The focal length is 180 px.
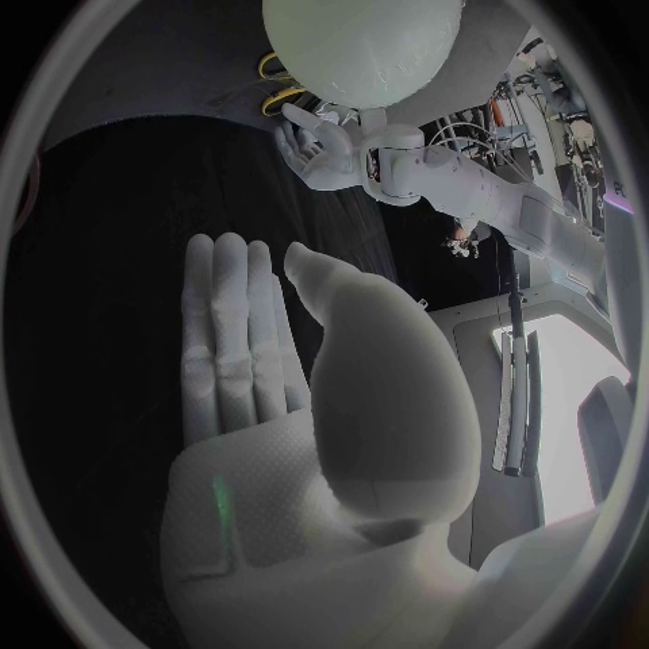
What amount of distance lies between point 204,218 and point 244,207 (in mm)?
171

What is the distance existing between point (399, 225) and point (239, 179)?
8.091ft

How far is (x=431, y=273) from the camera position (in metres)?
2.392

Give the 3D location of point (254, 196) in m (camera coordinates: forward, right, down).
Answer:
(0.643, -0.263, -0.403)

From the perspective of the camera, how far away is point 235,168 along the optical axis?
1.870ft

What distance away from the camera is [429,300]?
254.2 centimetres

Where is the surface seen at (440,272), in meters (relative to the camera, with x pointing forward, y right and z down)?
(2.318, 1.767, -0.582)

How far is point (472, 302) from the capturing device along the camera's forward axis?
2.150 metres

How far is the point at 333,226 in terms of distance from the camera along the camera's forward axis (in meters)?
1.138

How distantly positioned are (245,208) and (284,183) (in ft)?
1.022

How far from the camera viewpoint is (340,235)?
1.199 meters

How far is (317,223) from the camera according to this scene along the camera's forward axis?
3.230ft

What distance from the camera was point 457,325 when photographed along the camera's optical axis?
6.553 ft

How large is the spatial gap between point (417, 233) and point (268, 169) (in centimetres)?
234.9

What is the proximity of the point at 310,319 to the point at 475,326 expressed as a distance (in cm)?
219.9

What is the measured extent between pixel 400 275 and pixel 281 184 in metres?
2.371

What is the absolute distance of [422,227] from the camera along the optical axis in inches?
88.70

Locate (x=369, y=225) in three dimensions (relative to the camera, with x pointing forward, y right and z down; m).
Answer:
(1.817, 0.533, -0.831)
